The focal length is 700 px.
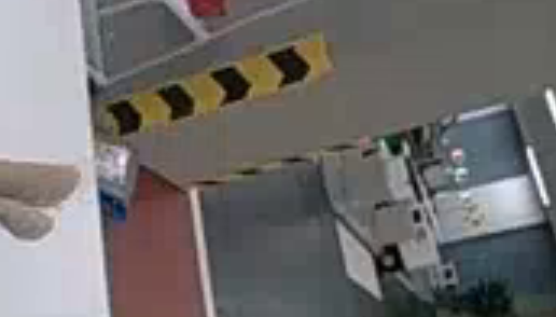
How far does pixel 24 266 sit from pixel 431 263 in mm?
9476

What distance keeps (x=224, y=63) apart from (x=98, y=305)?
1831mm

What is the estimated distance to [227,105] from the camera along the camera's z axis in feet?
7.51

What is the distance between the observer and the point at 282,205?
5002 mm

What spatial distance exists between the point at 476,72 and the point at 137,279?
4.432ft

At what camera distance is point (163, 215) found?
9.463 ft

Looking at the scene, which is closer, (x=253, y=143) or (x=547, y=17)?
(x=547, y=17)

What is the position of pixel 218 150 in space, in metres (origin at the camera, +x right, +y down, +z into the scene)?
(-0.233, -0.030, 2.655)

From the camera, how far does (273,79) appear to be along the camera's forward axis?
86.93 inches

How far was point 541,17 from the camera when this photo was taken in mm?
2194

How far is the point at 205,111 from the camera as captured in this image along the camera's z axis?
228.1 cm

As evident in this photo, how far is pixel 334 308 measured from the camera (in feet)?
18.74

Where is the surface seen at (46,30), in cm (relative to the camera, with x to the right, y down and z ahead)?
(-16.1, -9.0, 47.1)

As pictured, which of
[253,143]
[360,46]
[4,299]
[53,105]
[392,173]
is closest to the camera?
[4,299]

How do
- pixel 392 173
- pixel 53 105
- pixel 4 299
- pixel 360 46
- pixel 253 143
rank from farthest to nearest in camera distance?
pixel 392 173 > pixel 253 143 > pixel 360 46 > pixel 53 105 > pixel 4 299

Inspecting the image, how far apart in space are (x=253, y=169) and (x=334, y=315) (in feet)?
9.91

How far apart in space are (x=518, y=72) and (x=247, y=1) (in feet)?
3.07

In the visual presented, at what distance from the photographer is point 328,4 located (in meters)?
2.18

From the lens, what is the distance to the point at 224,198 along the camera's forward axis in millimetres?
3803

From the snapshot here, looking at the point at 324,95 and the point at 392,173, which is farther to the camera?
the point at 392,173

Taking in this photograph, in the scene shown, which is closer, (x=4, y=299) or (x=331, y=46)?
(x=4, y=299)

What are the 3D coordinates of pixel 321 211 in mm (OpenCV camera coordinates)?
(350, 473, 6377)

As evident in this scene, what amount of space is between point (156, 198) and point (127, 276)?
496 mm
